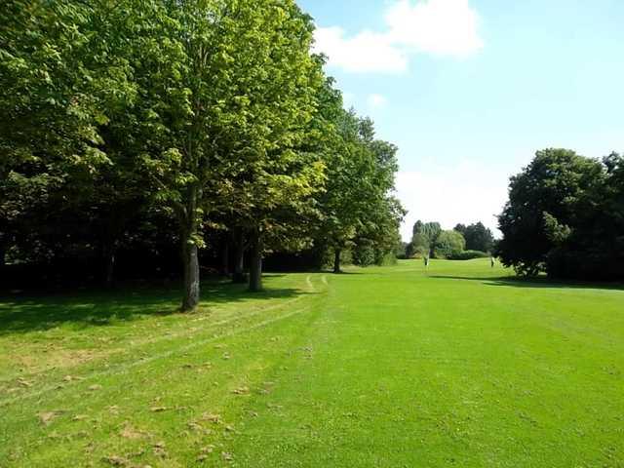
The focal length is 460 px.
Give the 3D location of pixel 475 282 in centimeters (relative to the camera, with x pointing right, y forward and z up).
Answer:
(1272, 3569, -376)

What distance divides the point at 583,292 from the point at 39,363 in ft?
96.3

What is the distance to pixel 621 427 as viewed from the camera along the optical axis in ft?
21.4

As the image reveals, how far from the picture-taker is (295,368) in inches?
375

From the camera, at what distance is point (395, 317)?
15.9 metres

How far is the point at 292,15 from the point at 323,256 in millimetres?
35468

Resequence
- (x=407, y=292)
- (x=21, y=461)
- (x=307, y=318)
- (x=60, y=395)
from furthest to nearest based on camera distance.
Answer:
1. (x=407, y=292)
2. (x=307, y=318)
3. (x=60, y=395)
4. (x=21, y=461)

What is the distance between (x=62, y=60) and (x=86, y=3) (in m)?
3.24

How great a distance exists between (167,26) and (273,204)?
26.9 feet

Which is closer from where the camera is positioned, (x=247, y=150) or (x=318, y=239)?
(x=247, y=150)

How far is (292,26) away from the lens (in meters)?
19.3

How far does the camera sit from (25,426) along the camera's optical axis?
6.65 m

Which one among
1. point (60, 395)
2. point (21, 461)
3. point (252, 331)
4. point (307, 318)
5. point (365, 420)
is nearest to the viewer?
point (21, 461)

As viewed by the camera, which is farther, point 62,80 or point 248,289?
point 248,289

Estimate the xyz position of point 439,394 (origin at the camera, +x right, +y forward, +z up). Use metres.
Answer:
(2.19, 7.89, -2.76)

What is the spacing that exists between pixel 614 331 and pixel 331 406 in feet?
35.9

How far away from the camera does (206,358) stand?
10.5 m

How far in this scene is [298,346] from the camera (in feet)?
37.8

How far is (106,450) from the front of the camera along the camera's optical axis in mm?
5820

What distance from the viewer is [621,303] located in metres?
21.0

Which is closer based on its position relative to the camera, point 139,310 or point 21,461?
point 21,461

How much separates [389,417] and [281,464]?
2.06m

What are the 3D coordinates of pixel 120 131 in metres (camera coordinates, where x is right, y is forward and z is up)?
(-6.59, 15.77, 3.54)
